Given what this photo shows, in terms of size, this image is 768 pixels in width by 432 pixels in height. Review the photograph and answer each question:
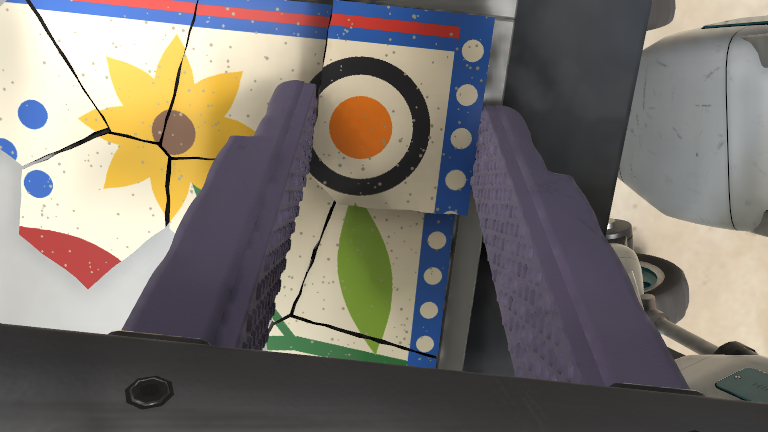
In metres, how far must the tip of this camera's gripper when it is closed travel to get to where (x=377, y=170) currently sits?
0.013

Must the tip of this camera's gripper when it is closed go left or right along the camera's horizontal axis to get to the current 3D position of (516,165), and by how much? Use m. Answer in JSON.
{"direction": "right", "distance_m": 0.028}

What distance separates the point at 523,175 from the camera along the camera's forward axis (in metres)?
0.160

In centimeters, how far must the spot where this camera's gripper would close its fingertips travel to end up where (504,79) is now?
4.8

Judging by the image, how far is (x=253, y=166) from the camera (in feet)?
0.475

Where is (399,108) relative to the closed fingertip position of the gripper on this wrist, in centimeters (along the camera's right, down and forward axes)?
(0.1, -0.6, -0.6)

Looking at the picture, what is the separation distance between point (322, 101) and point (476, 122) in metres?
0.045

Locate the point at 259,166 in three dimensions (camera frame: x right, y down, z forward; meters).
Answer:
(-0.026, -0.010, 0.145)

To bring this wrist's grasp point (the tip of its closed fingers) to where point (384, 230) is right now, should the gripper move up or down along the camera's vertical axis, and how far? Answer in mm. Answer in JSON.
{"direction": "down", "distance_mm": 30}

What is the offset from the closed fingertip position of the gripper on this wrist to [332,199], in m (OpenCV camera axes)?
(-0.020, 0.019, 0.021)

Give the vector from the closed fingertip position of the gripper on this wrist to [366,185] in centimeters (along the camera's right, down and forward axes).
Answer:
(-0.9, 1.6, 0.0)

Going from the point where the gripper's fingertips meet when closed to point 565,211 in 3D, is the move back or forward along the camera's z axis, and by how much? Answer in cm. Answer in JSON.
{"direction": "back", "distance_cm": 6.2}

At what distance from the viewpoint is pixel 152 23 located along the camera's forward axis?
0.212 m

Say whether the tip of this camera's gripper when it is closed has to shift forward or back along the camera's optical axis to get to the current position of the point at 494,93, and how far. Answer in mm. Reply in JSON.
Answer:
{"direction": "forward", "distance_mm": 25}

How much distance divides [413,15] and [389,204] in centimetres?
5.4

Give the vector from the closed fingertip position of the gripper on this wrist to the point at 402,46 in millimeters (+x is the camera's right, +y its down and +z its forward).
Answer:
(2, -23, -11)

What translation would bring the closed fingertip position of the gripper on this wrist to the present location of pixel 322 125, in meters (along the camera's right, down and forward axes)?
(-0.021, -0.001, -0.005)

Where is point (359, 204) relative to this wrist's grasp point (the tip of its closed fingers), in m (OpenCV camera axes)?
(-0.011, 0.021, 0.001)

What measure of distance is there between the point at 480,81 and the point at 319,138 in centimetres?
4.9

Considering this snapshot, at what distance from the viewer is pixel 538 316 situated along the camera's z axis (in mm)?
124
